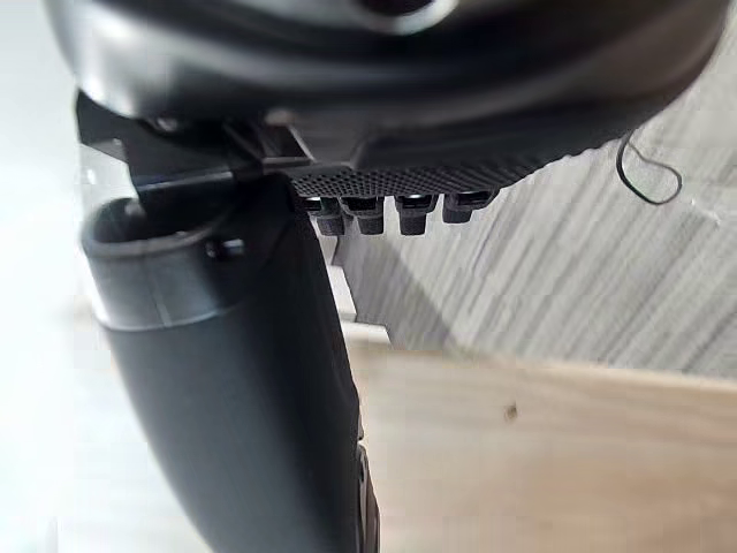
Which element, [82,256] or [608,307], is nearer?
[82,256]

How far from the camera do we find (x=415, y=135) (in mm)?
50

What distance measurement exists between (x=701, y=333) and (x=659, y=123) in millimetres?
453

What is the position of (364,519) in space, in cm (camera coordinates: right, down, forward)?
(-0.3, 5.9, 8.6)

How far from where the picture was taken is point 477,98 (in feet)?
0.14

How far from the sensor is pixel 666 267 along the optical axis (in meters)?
0.70

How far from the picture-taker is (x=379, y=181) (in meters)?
0.08

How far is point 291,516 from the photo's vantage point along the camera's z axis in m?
0.06

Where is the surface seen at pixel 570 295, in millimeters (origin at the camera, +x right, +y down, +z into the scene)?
(501, 37, 892)

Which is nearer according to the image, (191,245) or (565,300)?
(191,245)

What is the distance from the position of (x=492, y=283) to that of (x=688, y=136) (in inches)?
24.49

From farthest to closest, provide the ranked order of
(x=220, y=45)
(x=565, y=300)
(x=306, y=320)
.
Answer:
(x=565, y=300)
(x=306, y=320)
(x=220, y=45)

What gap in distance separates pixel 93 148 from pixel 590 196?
1.03 metres

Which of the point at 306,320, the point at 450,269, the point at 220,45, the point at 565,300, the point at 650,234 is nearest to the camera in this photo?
the point at 220,45

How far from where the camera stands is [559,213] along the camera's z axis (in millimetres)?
966

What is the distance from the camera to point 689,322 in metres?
0.66

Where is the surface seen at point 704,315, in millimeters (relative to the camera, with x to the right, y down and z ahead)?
(611, 64, 639)

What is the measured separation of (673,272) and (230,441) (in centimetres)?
88.7

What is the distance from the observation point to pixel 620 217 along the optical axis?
2.629 feet

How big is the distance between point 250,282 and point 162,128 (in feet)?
0.09

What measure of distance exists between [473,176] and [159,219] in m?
0.06

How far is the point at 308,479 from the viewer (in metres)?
0.06

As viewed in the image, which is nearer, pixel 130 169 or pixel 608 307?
pixel 130 169
